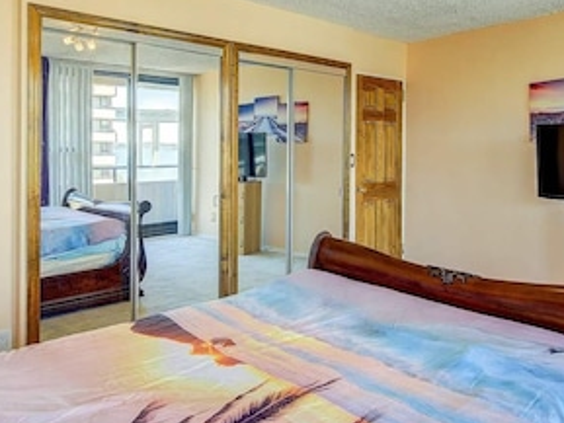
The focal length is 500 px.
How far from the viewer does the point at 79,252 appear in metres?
3.22

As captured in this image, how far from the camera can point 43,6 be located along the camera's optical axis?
2793mm

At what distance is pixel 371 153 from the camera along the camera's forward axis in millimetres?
4746

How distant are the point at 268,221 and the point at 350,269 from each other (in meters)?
1.95

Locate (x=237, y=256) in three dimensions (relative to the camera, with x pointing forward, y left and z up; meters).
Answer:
(3.86, 0.32, -0.31)

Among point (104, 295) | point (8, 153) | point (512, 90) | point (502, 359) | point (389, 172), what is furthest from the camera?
point (389, 172)

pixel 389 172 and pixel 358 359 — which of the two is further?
pixel 389 172

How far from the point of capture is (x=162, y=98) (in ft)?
11.3

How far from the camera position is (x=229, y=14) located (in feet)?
11.7

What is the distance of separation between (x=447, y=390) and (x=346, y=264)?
46.7 inches

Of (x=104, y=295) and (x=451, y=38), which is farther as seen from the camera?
(x=451, y=38)

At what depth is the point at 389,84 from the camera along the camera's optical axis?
4.81 meters

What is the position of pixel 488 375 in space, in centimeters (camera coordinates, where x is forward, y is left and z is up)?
(151, -62, -47)

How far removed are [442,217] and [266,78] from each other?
2.18m

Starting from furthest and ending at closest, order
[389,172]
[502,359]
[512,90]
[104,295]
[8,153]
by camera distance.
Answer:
[389,172]
[512,90]
[104,295]
[8,153]
[502,359]

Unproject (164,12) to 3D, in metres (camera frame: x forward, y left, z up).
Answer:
(3.25, 0.77, 1.33)

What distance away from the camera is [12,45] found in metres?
2.76

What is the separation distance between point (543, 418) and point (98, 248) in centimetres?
273

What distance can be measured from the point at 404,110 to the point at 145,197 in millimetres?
2833

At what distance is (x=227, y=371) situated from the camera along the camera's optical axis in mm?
1656

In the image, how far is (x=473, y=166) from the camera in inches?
176

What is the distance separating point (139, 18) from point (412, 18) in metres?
2.21

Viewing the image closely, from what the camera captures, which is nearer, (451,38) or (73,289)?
(73,289)
